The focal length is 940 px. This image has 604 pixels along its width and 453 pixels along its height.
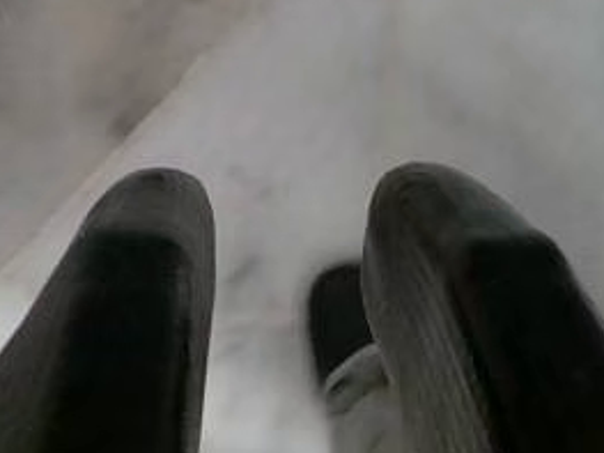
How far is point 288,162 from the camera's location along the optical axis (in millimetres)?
675

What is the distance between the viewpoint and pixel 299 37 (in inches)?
26.52

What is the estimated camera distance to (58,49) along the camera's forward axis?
0.669 m

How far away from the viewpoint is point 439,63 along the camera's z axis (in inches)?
26.68

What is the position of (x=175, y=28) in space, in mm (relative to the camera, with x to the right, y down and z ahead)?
(-93, -144, 671)

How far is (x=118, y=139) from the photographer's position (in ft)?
2.199

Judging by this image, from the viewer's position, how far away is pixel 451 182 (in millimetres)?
100

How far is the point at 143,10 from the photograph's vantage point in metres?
0.670

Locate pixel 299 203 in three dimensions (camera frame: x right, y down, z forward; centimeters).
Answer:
(-0.2, -1.7, 67.5)

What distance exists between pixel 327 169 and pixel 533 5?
0.191m

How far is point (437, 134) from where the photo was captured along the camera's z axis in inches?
26.70

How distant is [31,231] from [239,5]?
0.735 feet

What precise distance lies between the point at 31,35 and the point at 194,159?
6.01 inches

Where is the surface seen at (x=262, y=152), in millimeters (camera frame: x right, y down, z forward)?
(-29, -53, 674)

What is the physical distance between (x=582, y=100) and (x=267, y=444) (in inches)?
13.06

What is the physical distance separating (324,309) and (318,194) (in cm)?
8.1

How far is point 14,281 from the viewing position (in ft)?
2.198
